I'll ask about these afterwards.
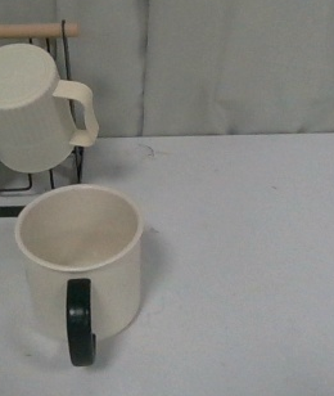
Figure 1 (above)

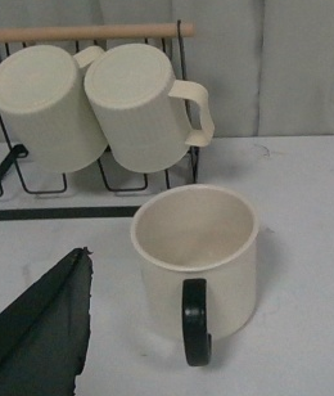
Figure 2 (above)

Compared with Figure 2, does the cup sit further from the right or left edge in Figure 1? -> right
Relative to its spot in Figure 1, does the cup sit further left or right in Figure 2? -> right
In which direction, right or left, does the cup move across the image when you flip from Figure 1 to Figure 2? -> right
